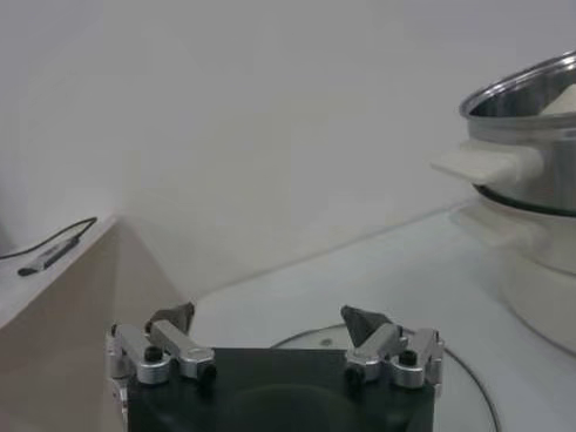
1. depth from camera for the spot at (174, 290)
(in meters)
roughly 0.712 meters
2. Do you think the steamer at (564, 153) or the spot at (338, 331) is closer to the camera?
the steamer at (564, 153)
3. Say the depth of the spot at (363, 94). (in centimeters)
roughly 62.7 centimeters
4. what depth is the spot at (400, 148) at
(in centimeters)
roughly 65.7 centimeters
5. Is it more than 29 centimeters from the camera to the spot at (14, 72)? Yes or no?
yes
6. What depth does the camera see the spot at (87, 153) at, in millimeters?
roughly 620 millimeters
